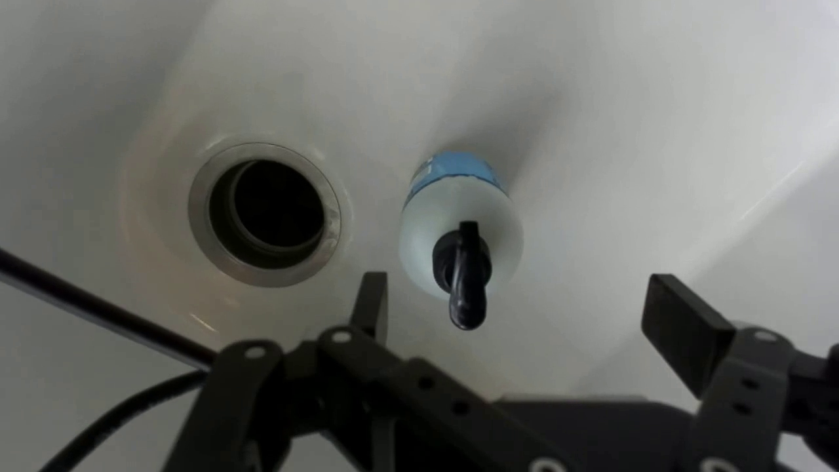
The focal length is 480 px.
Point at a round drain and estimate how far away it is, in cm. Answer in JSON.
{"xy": [263, 202], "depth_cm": 37.4}
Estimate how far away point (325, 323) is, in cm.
39.5
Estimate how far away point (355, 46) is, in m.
0.322
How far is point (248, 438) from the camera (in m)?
0.084
